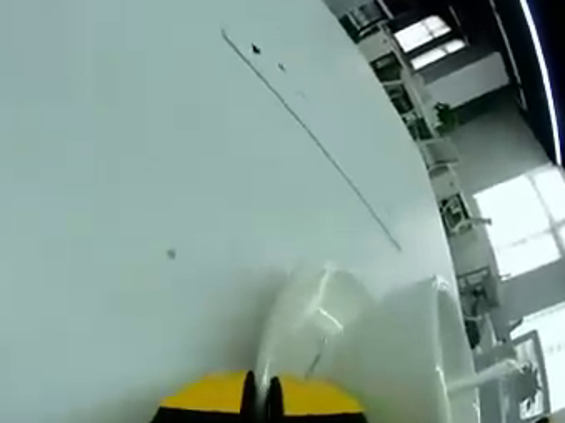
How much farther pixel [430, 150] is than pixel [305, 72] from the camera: 319cm.
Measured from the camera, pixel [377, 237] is 32cm away.
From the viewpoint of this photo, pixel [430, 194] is 82cm away.
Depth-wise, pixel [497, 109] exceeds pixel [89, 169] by 517cm.
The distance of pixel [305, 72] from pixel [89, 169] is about 28cm.
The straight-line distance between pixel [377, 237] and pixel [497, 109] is 651cm.
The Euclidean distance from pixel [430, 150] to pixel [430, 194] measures 303cm.
